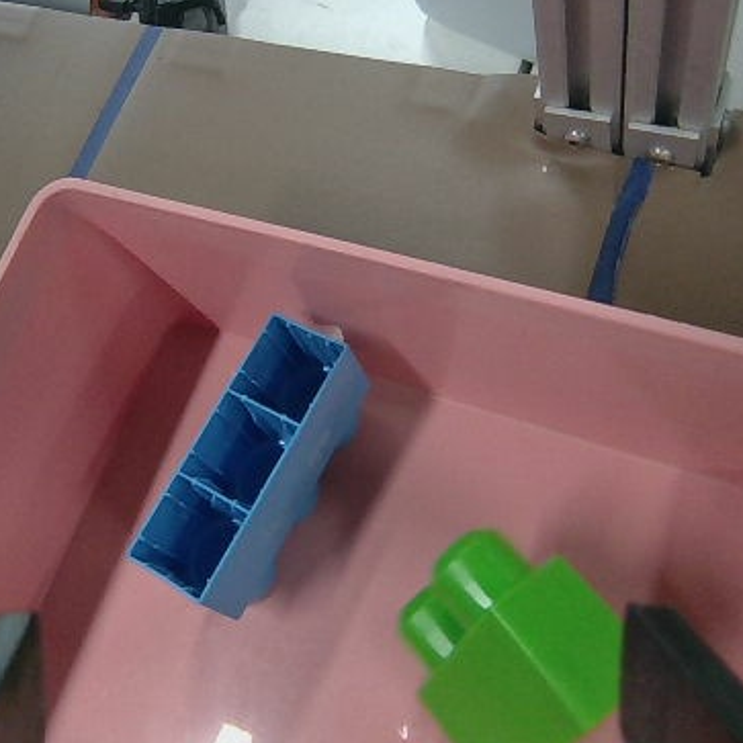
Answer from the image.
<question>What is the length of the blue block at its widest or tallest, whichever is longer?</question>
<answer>3.8in</answer>
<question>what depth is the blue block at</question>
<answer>13.2in</answer>
